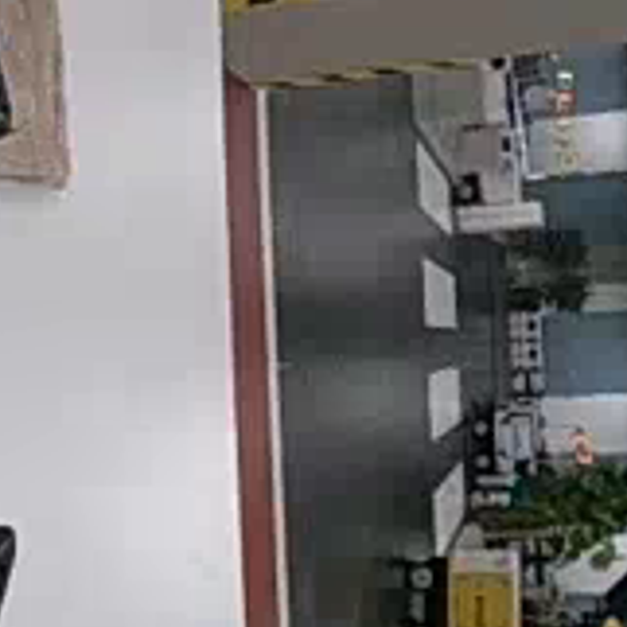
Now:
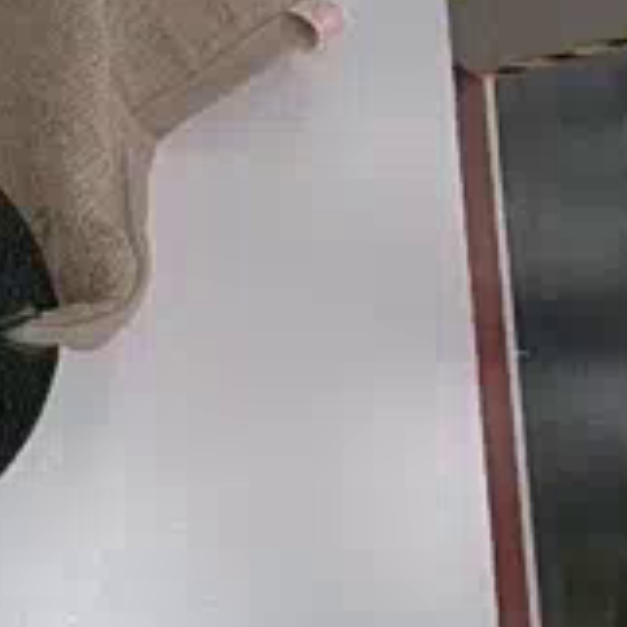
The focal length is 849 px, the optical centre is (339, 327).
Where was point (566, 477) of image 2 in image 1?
[320, 473]
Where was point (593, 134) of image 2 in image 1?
[359, 146]
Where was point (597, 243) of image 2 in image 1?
[358, 252]
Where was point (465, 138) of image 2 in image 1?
[236, 148]
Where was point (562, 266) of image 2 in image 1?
[324, 271]
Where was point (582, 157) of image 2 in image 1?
[347, 168]
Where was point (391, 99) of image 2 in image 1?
[160, 232]
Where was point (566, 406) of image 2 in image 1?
[323, 404]
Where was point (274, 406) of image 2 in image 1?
[20, 608]
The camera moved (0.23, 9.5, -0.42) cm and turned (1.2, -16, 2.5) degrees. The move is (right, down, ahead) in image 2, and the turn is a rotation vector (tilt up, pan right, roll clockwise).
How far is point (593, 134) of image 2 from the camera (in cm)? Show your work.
Same point in image 1: (359, 146)
Lens distortion: small
Corrected for the turn = (359, 146) rotated by (-1.2, 16, -2.5) degrees = (595, 151)
Shift in y = 151 - 134 = 17 px
Pixels from centre = 151 - 327 = -176 px
Depth = (focal length * move down - pixels from centre * move ahead) / shift = (849 * 9.5 - (-176) * (-0.42)) / 17 = (8065.5 - 73.92) / 17 = 7991.58 / 17 = 470.1 cm
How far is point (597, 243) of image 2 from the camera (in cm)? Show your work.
Same point in image 1: (358, 252)
Lens distortion: small
Corrected for the turn = (358, 252) rotated by (-1.2, 16, -2.5) degrees = (600, 261)
Shift in y = 261 - 243 = 18 px
Pixels from centre = 261 - 327 = -66 px
Depth = (focal length * move down - pixels from centre * move ahead) / shift = (849 * 9.5 - (-66) * (-0.42)) / 18 = (8065.5 - 27.72) / 18 = 8037.78 / 18 = 446.5 cm
